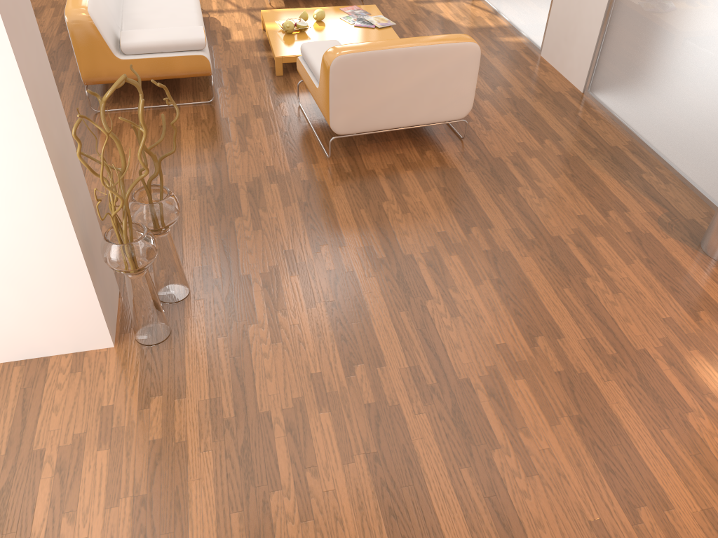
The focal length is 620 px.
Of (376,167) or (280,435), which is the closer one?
(280,435)

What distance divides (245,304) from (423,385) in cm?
89

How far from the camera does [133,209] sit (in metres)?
2.44

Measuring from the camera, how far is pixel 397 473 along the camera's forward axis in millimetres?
2176

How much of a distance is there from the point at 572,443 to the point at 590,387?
0.30 metres

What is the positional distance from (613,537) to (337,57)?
8.44 feet

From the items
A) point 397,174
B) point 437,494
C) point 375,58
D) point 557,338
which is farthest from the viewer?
point 397,174

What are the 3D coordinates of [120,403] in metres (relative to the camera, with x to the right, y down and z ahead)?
(-0.91, 0.51, 2.37)

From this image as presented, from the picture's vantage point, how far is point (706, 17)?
3.35 metres

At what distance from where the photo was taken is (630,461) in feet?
7.35

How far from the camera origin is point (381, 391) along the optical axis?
2.44 meters

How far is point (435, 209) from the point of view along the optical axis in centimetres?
339

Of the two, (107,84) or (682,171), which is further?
(107,84)

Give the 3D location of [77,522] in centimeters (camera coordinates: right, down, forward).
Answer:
(-91, 82, 201)

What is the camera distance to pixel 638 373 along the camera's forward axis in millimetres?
2550

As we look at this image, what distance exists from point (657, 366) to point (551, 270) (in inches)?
26.4

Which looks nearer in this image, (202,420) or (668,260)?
(202,420)

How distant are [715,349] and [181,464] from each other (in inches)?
87.8

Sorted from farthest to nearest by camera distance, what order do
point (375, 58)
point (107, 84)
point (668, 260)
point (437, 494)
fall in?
point (107, 84)
point (375, 58)
point (668, 260)
point (437, 494)

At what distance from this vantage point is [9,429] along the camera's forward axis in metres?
2.27

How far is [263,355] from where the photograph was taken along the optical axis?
2568 millimetres

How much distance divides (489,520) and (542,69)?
383 centimetres

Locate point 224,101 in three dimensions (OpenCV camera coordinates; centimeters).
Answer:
(-93, -116, 430)
